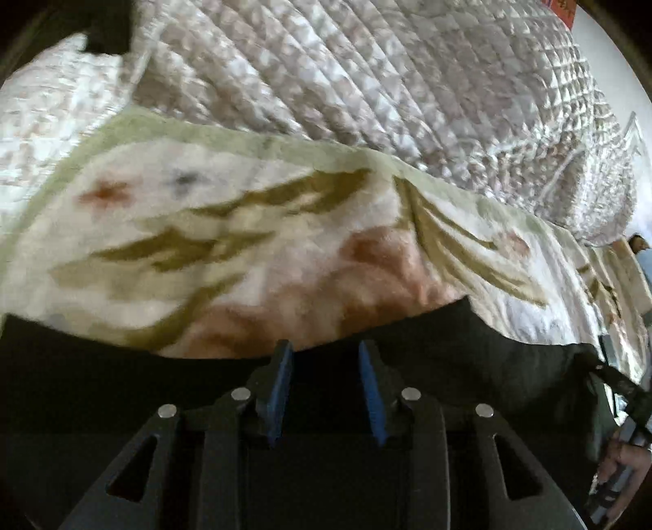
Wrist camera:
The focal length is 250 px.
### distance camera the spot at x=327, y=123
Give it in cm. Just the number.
29.4

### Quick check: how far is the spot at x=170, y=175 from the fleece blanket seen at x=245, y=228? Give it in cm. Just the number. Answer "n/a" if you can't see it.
10.3

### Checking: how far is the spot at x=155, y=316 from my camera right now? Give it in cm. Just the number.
12.0

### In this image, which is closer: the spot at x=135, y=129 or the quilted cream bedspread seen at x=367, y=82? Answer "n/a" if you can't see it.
spot at x=135, y=129

